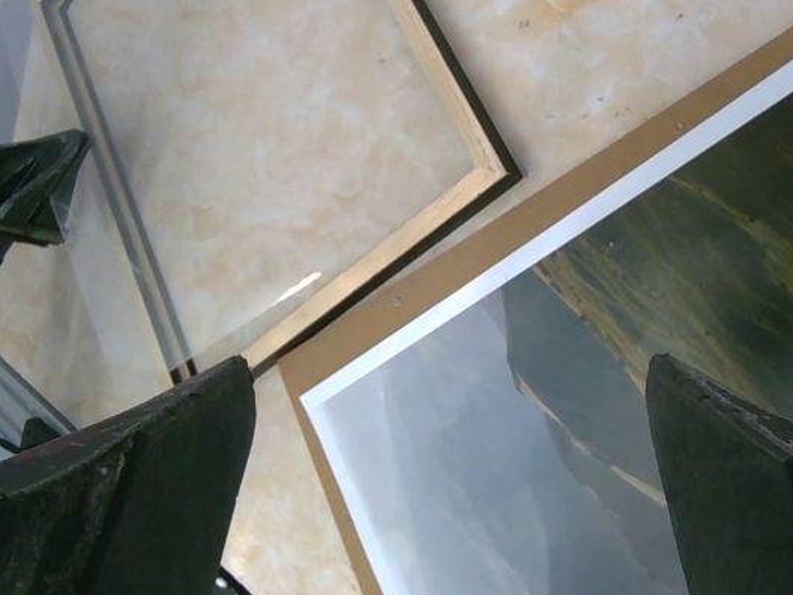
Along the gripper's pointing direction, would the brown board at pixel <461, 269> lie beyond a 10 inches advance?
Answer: No.
